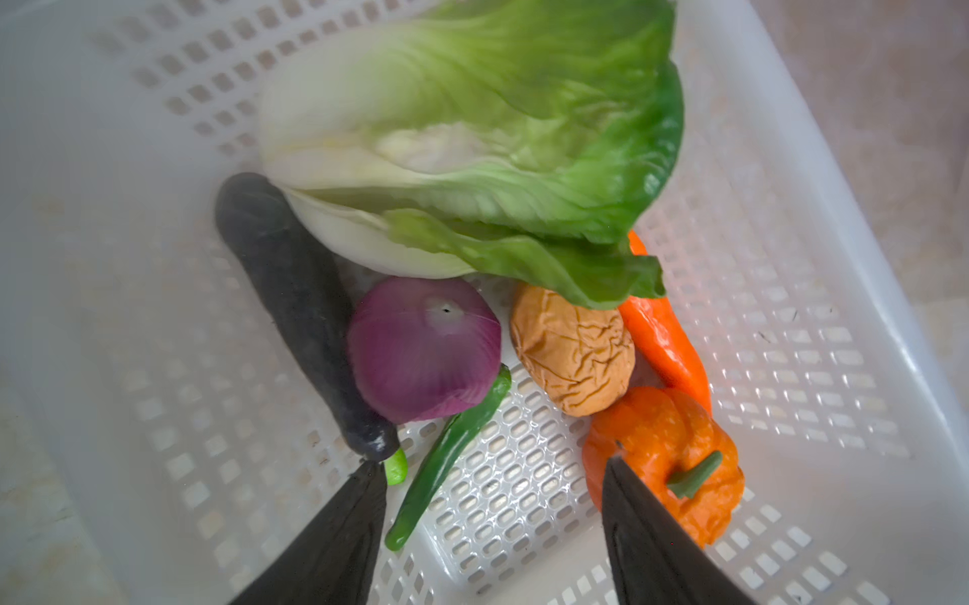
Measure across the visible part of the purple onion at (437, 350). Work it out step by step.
Real size ≈ 7.1 cm
Edge pixels: (348, 350), (500, 350)
Size in the image = 500 - 348 = 152 px
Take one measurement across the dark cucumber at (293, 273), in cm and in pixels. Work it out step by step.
Real size ≈ 15.1 cm
Edge pixels: (234, 175), (398, 447)
Size in the image = √((398 - 234)² + (447 - 175)²) = 318 px
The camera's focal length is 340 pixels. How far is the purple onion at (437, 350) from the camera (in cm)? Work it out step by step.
Distance from the camera = focal length · real size / size in the image = 340 · 7.1 / 152 = 15.9 cm
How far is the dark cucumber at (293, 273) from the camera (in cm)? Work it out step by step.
Distance from the camera = focal length · real size / size in the image = 340 · 15.1 / 318 = 16.1 cm
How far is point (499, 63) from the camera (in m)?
0.111
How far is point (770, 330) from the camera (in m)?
0.168
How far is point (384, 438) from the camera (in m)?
0.168
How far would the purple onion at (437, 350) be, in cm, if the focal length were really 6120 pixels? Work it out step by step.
Distance from the camera = focal length · real size / size in the image = 6120 · 7.1 / 152 = 285.9 cm
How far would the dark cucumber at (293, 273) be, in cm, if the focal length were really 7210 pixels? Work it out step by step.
Distance from the camera = focal length · real size / size in the image = 7210 · 15.1 / 318 = 342.4 cm
